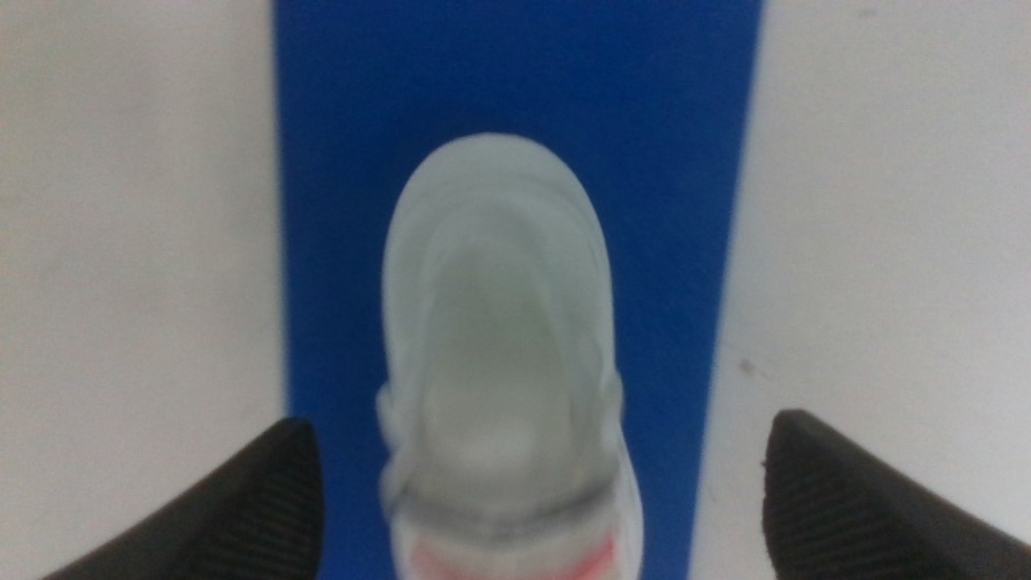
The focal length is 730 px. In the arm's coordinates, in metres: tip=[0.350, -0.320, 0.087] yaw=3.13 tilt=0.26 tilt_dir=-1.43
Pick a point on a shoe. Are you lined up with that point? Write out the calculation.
Shoe: at (501, 371)
Where the gripper would land: (547, 400)
Offset right in the image ~ -0.010 m
Offset up in the image ~ 0.007 m
Image right, in the arm's axes = (cos(yaw), sin(yaw)) = (cos(3.13), sin(3.13)) = (-1.000, 0.012)
Image up, in the arm's axes = (-sin(yaw), cos(yaw)) = (-0.012, -1.000)
Move = offset right * image right + offset up * image up = -0.010 * (-1.000, 0.012) + 0.007 * (-0.012, -1.000) = (0.010, -0.007) m
Target = tip + move = (0.350, -0.320) + (0.010, -0.007) = (0.360, -0.327) m
Length of the move = sqrt(0.010**2 + (-0.007)**2) = 0.012 m
Lined up (within 0.02 m)? 0.012 < 0.02, so yes
